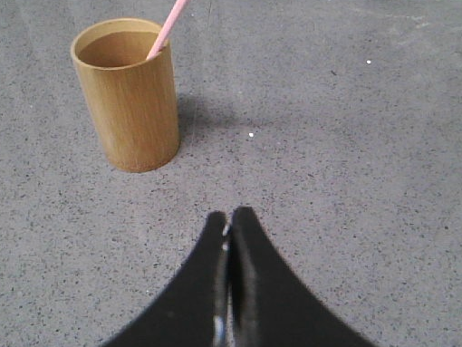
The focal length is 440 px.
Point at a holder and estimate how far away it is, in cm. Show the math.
Pixel: (128, 107)
Endpoints: (110, 20), (158, 165)
Size in the image = √((158 − 110)² + (165 − 20)²) = 153 px
Real size ≈ 14.5 cm
Distance from the camera = focal length × real size ÷ size in the image = 440 × 14.5 ÷ 153 = 41.7 cm
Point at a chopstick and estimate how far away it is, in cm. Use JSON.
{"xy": [178, 9], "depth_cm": 33.3}
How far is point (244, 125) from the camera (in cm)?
49.3
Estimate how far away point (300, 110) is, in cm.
51.2
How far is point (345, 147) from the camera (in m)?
0.469
